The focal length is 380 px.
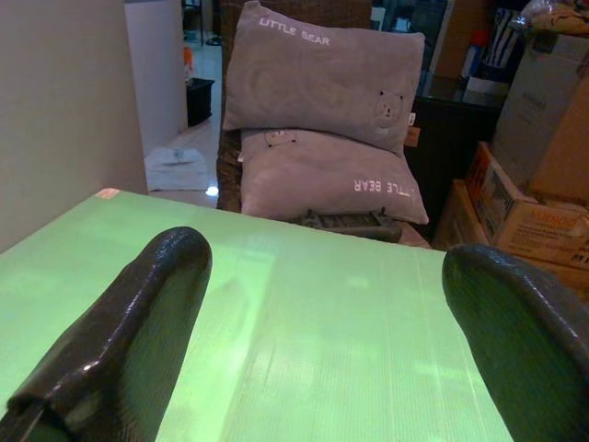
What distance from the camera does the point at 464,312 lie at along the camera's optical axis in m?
0.094

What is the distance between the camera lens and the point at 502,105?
1112mm

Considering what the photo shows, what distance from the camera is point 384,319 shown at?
386 mm

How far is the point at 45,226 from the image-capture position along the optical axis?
1.477ft

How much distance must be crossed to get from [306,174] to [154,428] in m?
0.704

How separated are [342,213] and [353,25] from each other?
1.459ft

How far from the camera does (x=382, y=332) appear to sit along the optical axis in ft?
1.214

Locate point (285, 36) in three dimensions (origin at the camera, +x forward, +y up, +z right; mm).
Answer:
(759, 377, -25)

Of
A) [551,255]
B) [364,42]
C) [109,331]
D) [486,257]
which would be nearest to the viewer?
[109,331]

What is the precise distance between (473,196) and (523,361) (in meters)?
1.123

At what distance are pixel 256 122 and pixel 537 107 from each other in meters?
0.662

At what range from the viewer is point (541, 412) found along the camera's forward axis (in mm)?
67

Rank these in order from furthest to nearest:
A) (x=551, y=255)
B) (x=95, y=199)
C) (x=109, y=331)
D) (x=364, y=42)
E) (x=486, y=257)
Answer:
(x=551, y=255) → (x=364, y=42) → (x=95, y=199) → (x=486, y=257) → (x=109, y=331)

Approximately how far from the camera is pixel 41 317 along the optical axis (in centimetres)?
33.8

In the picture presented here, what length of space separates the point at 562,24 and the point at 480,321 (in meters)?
1.048

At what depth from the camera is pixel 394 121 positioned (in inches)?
31.99

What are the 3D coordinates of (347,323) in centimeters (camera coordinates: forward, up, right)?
(37.6, -10.2, 5.0)

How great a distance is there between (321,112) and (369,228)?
26.2 cm

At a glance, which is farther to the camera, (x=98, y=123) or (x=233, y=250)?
(x=98, y=123)

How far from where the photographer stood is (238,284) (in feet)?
1.330

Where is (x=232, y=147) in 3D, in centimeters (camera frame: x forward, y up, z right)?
(83.3, 16.5, -14.6)

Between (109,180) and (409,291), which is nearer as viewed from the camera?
(409,291)
